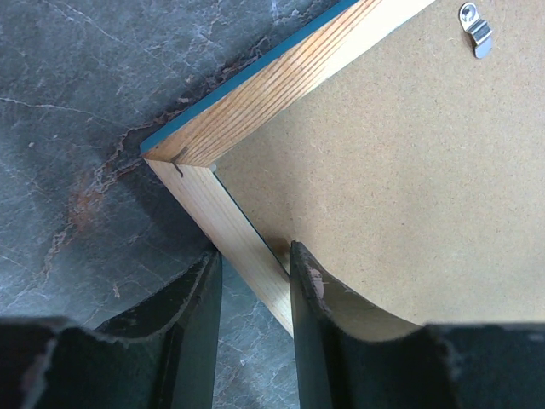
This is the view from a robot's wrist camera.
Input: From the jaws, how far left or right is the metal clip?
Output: 0.086 m to the right
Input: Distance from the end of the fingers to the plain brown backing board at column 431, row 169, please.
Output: Around 0.084 m
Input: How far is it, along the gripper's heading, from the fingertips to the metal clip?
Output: Around 0.061 m
